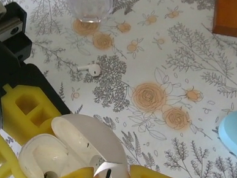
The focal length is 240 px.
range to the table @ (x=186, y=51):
331 millimetres
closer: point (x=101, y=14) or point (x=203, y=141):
Point (x=203, y=141)
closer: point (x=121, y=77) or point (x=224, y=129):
Point (x=224, y=129)
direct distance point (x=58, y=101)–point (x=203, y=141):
198 millimetres
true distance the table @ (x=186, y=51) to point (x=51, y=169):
268 millimetres
